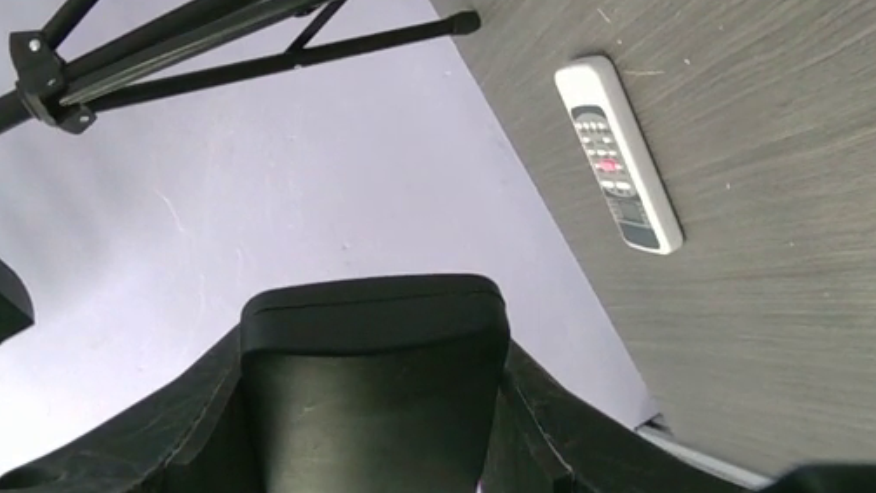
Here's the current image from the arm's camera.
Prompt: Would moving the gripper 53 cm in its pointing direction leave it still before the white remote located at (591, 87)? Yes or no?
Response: No.

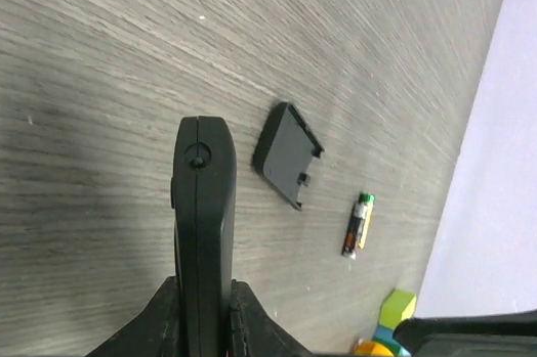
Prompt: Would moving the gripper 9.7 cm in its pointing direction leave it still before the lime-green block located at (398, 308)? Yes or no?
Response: Yes.

